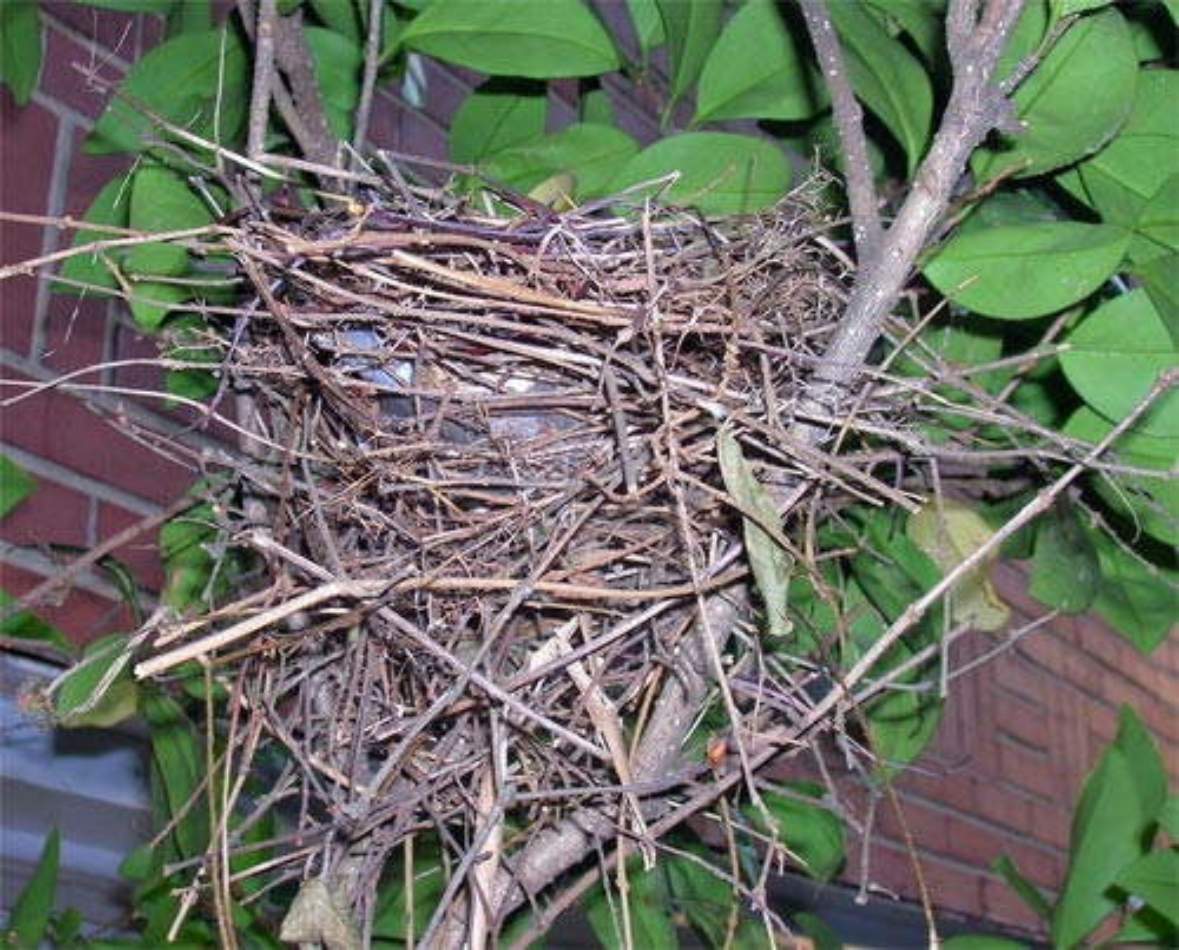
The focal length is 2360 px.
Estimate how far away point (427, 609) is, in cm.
67.0
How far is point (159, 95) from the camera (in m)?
0.816
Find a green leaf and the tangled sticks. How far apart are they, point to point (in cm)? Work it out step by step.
Green leaf: at (758, 533), depth ≈ 62.9 cm
Tangled sticks: at (491, 496), depth ≈ 66.5 cm
Offset across the image ≈ 7.3 cm
Depth offset = 66.5 − 62.9 = 3.6 cm
Distance = √(offset across the image² + depth offset²) = √(7.3² + 3.6²) = 8.1 cm
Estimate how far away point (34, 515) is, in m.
0.943
